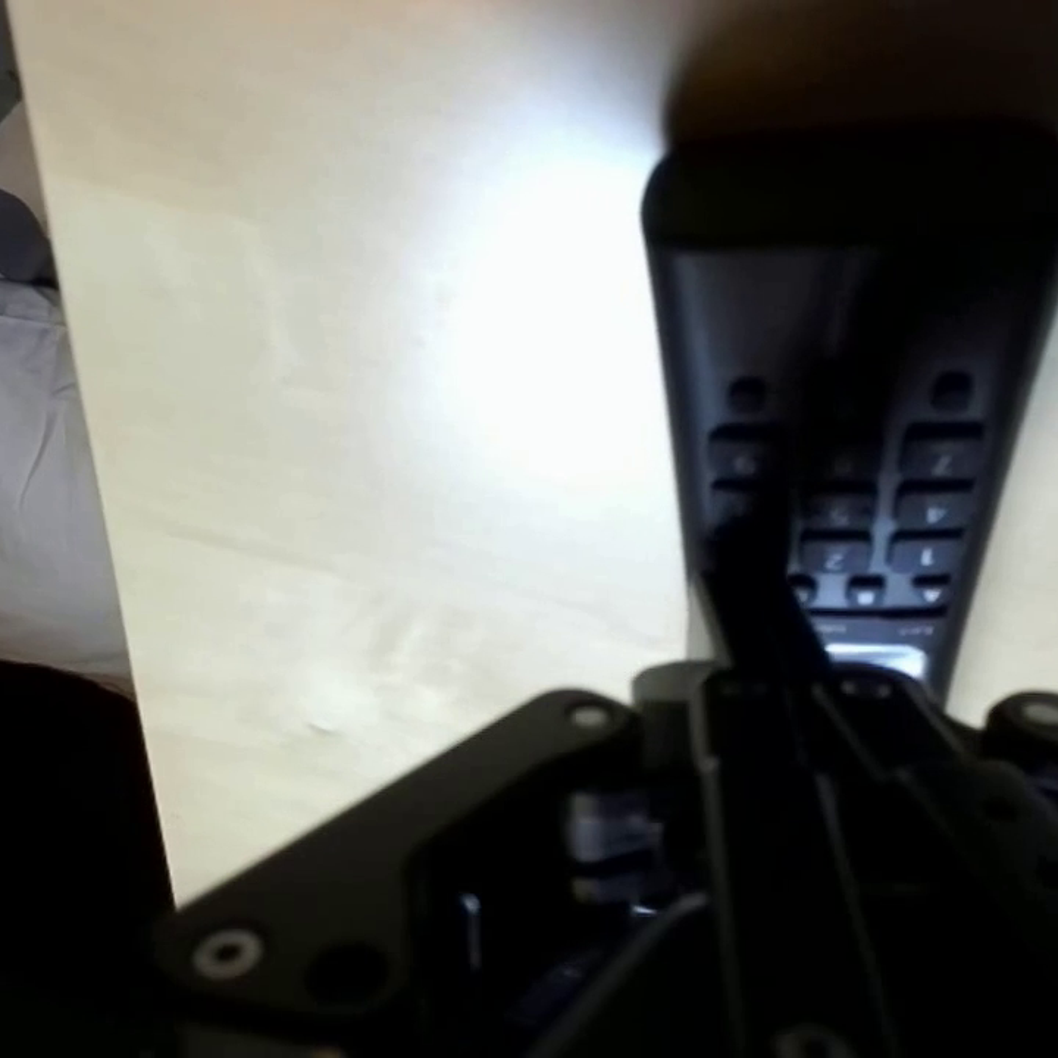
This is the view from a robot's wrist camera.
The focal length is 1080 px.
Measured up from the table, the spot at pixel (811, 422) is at 26 millimeters.
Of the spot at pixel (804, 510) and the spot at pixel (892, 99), the spot at pixel (804, 510) is higher.
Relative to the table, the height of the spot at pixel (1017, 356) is 23 millimeters.
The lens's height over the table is 135 millimeters.
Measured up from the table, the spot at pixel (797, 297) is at 26 millimeters.
